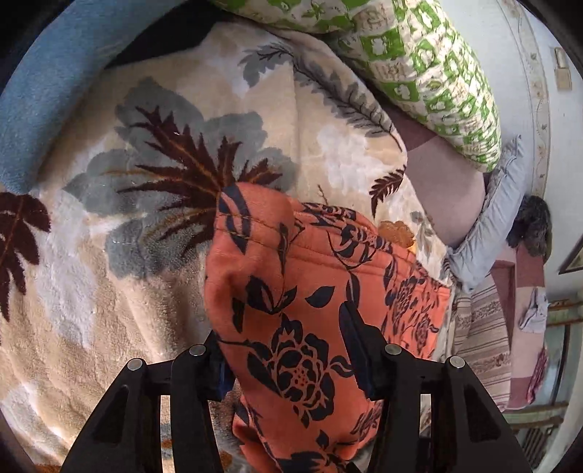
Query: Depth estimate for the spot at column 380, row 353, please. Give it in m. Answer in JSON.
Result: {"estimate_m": 0.073}
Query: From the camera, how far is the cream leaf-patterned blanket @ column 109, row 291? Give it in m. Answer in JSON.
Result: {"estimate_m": 0.079}
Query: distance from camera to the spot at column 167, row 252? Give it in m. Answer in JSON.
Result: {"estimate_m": 0.100}
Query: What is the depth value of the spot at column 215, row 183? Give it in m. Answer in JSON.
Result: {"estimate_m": 0.122}
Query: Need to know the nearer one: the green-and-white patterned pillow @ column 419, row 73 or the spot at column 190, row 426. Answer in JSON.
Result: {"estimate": "spot at column 190, row 426"}
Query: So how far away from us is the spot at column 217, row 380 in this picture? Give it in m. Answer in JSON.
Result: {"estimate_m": 0.063}
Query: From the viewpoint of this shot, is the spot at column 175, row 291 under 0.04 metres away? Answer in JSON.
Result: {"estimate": false}
